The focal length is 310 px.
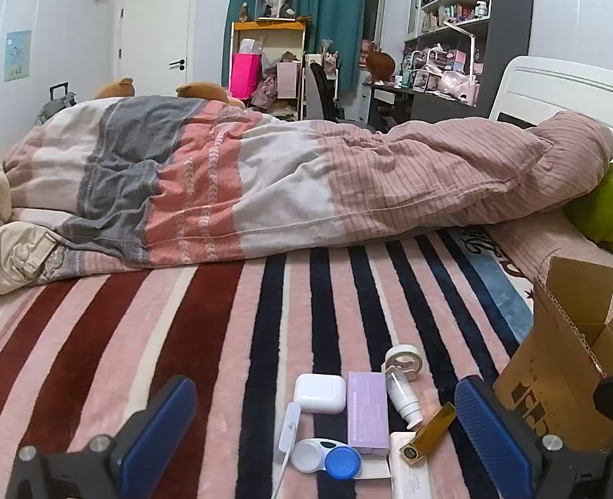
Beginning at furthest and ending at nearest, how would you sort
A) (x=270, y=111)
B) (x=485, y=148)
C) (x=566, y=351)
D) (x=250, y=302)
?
(x=270, y=111) → (x=485, y=148) → (x=250, y=302) → (x=566, y=351)

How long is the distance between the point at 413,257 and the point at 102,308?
0.514 m

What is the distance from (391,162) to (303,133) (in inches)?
7.42

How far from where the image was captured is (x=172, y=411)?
0.085 meters

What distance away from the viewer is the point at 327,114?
185.7cm

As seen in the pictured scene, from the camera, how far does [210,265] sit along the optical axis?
18.49 inches

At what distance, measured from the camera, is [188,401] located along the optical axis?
0.098 metres

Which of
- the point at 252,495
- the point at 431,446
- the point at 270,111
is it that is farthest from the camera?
the point at 270,111

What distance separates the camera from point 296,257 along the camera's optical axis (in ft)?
1.656

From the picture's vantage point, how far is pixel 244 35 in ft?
7.126

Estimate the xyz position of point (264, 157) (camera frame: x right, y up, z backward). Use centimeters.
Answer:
(-7.2, 15.7, -50.7)

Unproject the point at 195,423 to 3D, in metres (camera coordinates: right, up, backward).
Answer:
(-0.109, -0.160, -0.243)

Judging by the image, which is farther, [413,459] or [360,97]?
[360,97]

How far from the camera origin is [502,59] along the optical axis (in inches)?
41.40

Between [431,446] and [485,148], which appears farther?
[485,148]

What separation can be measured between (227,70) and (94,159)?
2.403 metres

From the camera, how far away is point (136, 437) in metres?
0.064

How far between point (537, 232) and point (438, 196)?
0.863ft

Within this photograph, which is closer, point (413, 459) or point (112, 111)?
point (413, 459)

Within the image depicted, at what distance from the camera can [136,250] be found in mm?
441

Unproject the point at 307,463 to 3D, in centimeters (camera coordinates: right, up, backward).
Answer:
(-0.2, -18.0, -21.5)

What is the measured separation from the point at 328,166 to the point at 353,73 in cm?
239.6

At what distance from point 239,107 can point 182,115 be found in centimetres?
18.3
